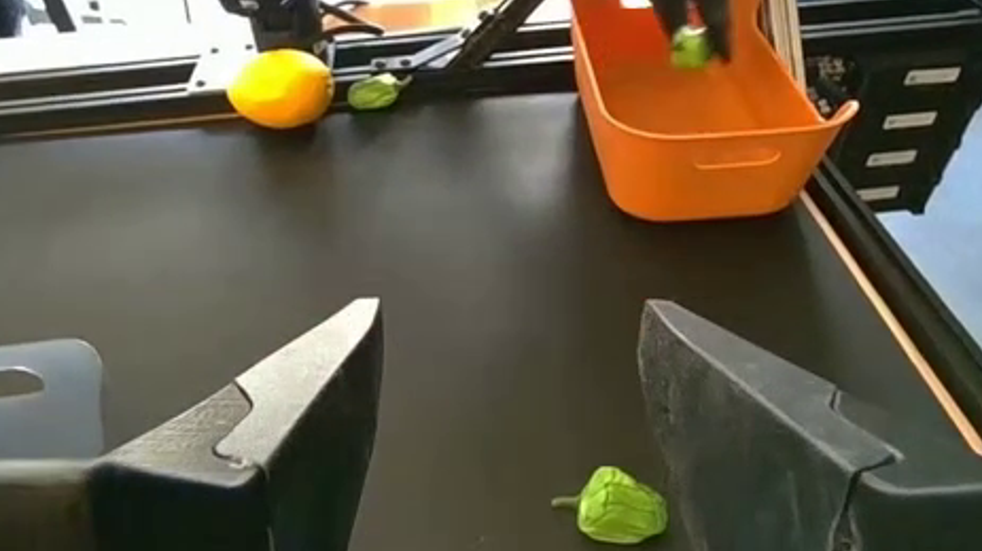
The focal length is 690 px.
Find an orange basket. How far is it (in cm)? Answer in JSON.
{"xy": [734, 157], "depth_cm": 38.2}
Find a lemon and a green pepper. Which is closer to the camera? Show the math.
Lemon: at (283, 85), depth ≈ 49.9 cm
Green pepper: at (622, 507), depth ≈ 28.2 cm
Comparison: 28.2 < 49.9
Answer: green pepper
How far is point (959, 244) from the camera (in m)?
1.376
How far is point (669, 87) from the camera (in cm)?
53.4
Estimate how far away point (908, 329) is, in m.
0.365
